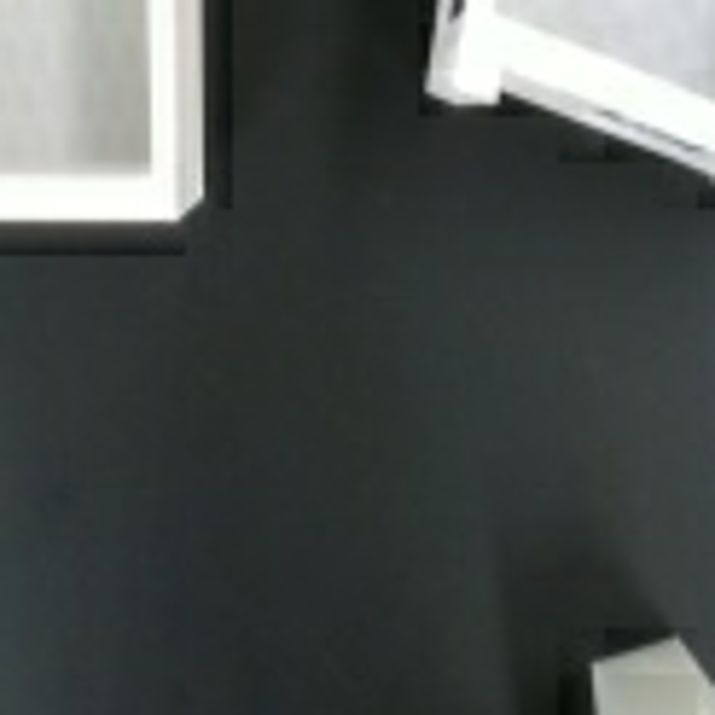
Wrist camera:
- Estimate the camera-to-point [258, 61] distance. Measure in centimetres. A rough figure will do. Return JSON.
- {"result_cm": 21}
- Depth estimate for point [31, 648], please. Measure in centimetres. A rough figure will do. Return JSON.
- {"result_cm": 22}
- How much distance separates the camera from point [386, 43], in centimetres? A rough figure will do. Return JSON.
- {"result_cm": 21}
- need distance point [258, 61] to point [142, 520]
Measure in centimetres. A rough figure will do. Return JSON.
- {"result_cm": 7}
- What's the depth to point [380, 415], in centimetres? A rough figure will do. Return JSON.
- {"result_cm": 22}
